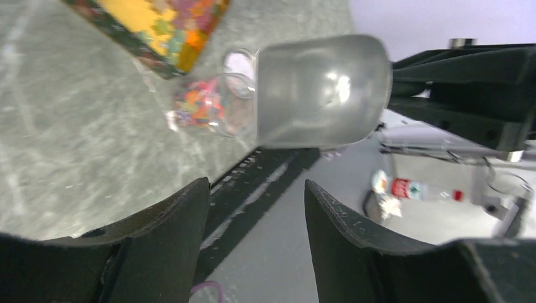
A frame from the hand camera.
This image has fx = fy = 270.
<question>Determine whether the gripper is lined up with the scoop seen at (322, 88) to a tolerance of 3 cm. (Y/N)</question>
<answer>N.</answer>
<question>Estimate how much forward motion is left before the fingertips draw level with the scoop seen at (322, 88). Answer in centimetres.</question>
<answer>7.1 cm.</answer>
